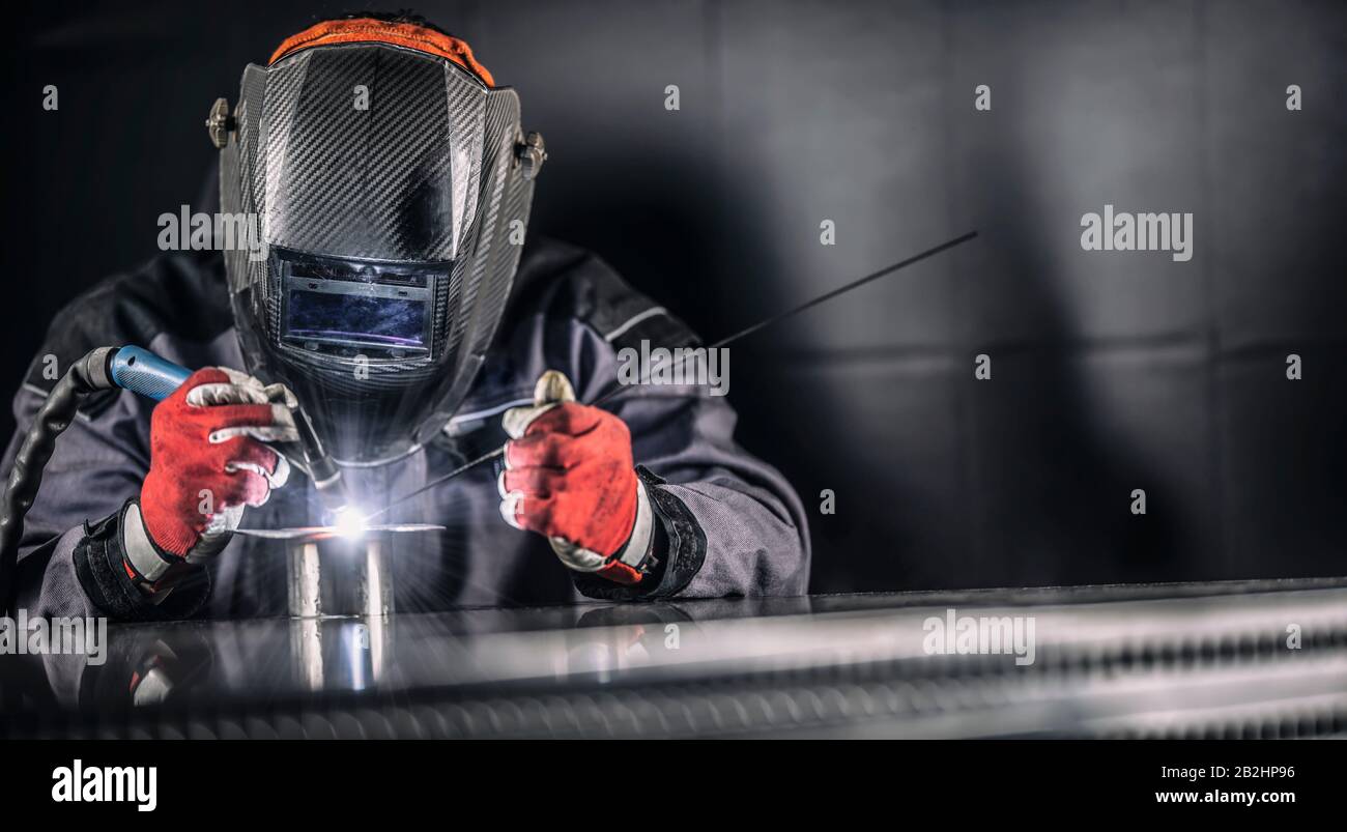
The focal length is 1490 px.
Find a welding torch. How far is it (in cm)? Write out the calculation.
Position in the image: (173, 376)
Edge pixels: (111, 354), (345, 489)
Apparent size = √((345 - 111)² + (489 - 354)²) = 270 px
Actual size ≈ 19.7 cm
Distance from the camera = focal length · actual size / apparent size = 1490 · 19.7 / 270 = 108.7 cm
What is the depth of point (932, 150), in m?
1.451
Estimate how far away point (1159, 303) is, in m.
1.445
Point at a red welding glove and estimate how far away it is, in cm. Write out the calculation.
Position in the image: (577, 484)
Edge pixels: (534, 392), (631, 583)
Apparent size = √((631 - 534)² + (583 - 392)²) = 214 px
Actual size ≈ 15.2 cm
Distance from the camera = focal length · actual size / apparent size = 1490 · 15.2 / 214 = 105.8 cm
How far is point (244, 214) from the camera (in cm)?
113.6
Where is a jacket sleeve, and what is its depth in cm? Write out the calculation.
Position in the image: (677, 450)
Edge pixels: (566, 269), (763, 593)
Apparent size = √((763 - 566)² + (593 - 269)²) = 379 px
Actual size ≈ 32.9 cm
Distance from the camera = focal length · actual size / apparent size = 1490 · 32.9 / 379 = 129.3 cm
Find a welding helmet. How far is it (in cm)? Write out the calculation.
Position in the image: (372, 224)
Edge pixels: (372, 462), (376, 22)
Apparent size = √((376 - 372)² + (462 - 22)²) = 440 px
Actual size ≈ 33.0 cm
Distance from the camera = focal length · actual size / apparent size = 1490 · 33.0 / 440 = 111.8 cm
